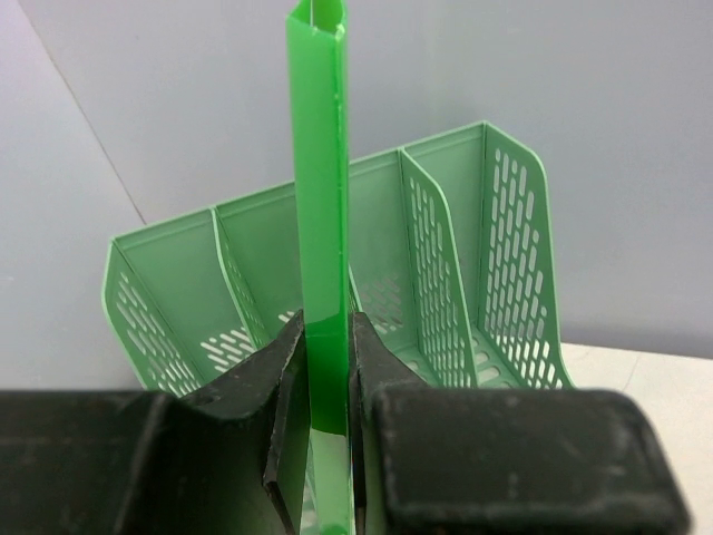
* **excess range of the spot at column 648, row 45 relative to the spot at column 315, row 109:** 0.24m
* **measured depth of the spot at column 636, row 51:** 0.32m
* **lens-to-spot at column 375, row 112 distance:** 0.40m
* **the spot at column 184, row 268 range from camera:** 0.33m
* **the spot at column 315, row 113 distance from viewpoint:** 0.07m
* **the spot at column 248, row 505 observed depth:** 0.07m
